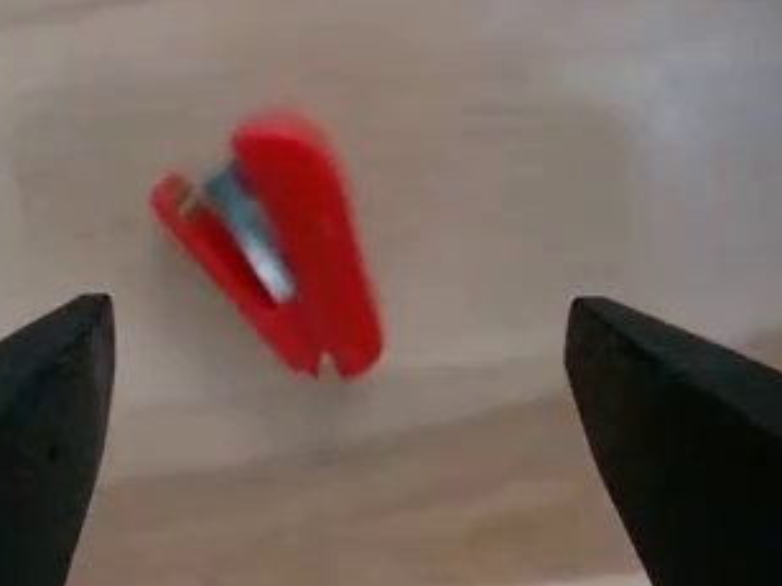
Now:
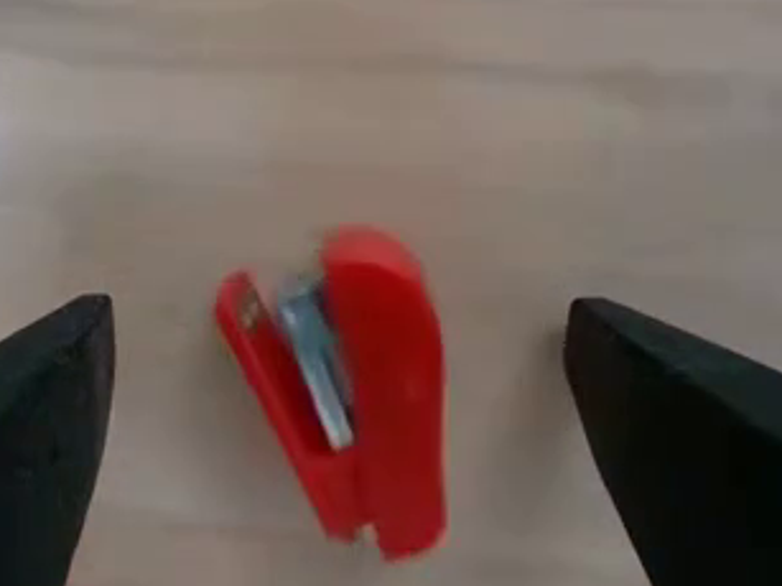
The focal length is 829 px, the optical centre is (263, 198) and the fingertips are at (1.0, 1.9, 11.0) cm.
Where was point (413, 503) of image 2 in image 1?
[353, 323]
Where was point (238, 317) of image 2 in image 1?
[176, 212]
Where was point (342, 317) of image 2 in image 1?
[258, 184]
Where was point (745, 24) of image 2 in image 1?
out of view
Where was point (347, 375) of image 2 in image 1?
[273, 232]
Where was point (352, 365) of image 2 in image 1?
[275, 221]
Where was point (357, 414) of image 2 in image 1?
[290, 260]
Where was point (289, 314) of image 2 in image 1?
[216, 196]
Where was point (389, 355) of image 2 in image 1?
[303, 205]
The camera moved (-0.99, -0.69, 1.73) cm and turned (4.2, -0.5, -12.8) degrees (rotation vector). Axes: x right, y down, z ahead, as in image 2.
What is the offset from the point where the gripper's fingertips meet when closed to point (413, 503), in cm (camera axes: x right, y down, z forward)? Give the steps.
Match in image 1: (353, 323)
Lens distortion: small
With the camera's turn undone = (353, 323) rotated by (-4.2, 0.5, 12.8) degrees = (324, 404)
Disparity in y = 404 - 503 = -99 px
Pixels from centre = 404 - 198 = 206 px
Depth = (focal length * move down - pixels from centre * move ahead) / disparity = (829 * (-0.69) - 206 * 1.73) / (-99) = (-572.01 - 356.38) / (-99) = -928.39 / (-99) = 9.4 cm
Right of the camera = (x - centre x) * depth / focal length = (413 - 263) * 9.4 / 829 = 1.7 cm
Down from the camera = (y - centre y) * depth / focal length = (503 - 198) * 9.4 / 829 = 3.5 cm
From the fingertips = (right, down, depth) - fingertips = (1.7, 3.5, 9.4) - (1.0, 1.9, 11.0) = (0.7, 1.6, -1.6) cm
Between the fingers? yes
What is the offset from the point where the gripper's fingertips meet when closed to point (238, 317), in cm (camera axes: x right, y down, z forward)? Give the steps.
Match in image 1: (176, 212)
Lens distortion: small
With the camera's turn undone = (176, 212) rotated by (-4.2, 0.5, 12.8) degrees = (175, 254)
Disparity in x = 175 - 238 = -63 px
Pixels from centre = 175 - 263 = -88 px
Depth = (focal length * move right - pixels from centre * move ahead) / disparity = (829 * (-0.99) - (-88) * 1.73) / (-63) = (-820.71 - (-152.24)) / (-63) = -668.47 / (-63) = 10.6 cm
Right of the camera = (x - centre x) * depth / focal length = (238 - 263) * 10.6 / 829 = -0.3 cm
Down from the camera = (y - centre y) * depth / focal length = (317 - 198) * 10.6 / 829 = 1.5 cm
From the fingertips = (right, down, depth) - fingertips = (-0.3, 1.5, 10.6) - (1.0, 1.9, 11.0) = (-1.3, -0.4, -0.4) cm
Between the fingers? yes
